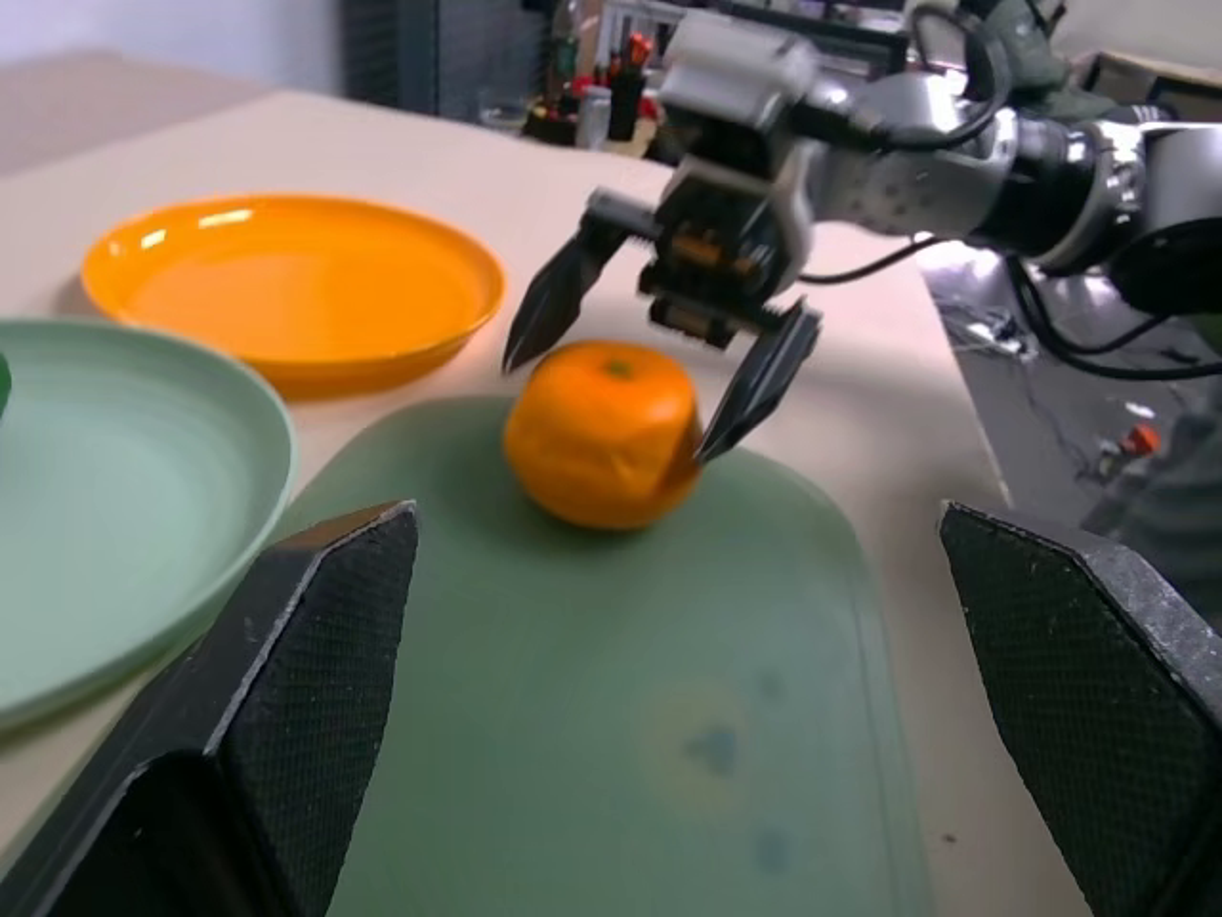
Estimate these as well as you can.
(1) To centre the green plate @ (146, 449) in view, should the wrist camera pan right or left?
Solution: Left
(2) Is there more horizontal room between the green plate @ (146, 449) and the left edge of the photo than between it and the right edge?
Solution: No
(3) If the gripper is at the image centre, which way, left or right, must it move in the image to reach the yellow plate @ (388, 323)?
Solution: Left
